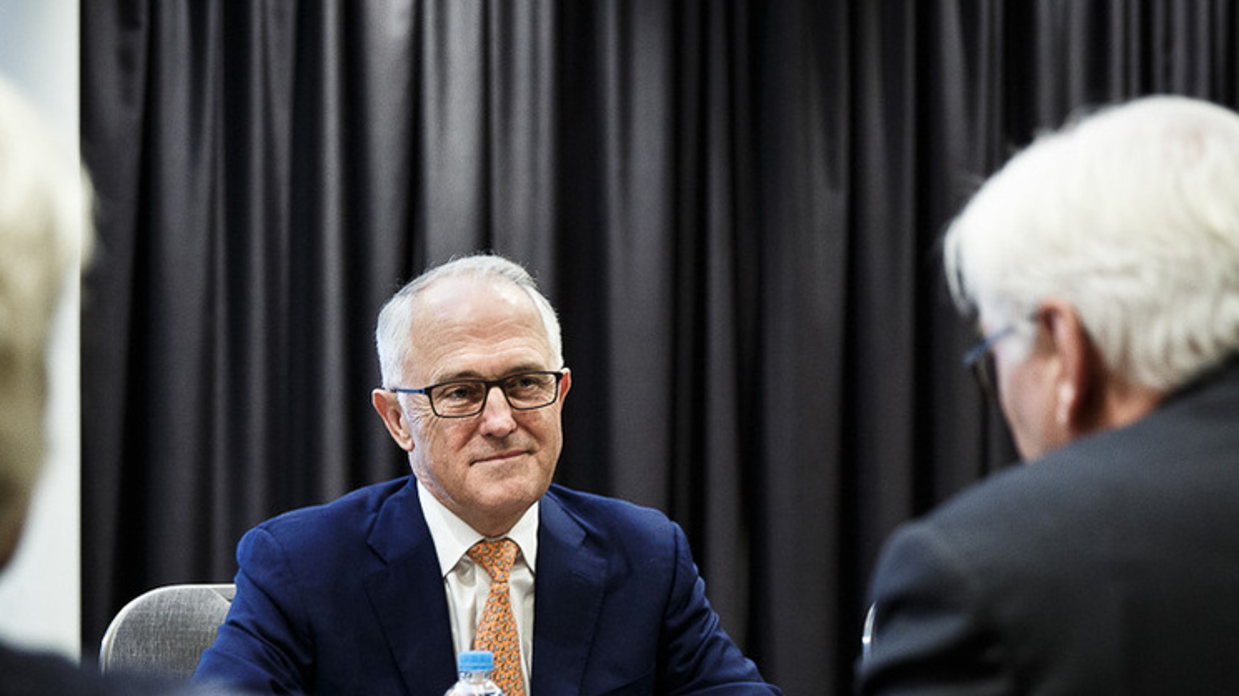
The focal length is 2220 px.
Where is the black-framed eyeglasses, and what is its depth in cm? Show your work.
Location: (480, 392)
Opposite edges: (390, 390), (562, 387)
Apparent size = sqrt((562 - 390)**2 + (390 - 387)**2) = 172 px
Physical size ~ 16.7 cm
Depth = focal length * physical size / apparent size = 2220 * 16.7 / 172 = 215.5 cm
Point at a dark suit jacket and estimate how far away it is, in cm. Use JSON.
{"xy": [587, 640], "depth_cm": 211.8}
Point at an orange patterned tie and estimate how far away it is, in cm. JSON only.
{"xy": [500, 621], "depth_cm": 210.5}
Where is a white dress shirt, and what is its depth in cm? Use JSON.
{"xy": [468, 615], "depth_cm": 213.9}
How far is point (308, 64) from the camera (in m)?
2.790
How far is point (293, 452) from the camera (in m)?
2.807
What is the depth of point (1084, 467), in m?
1.357
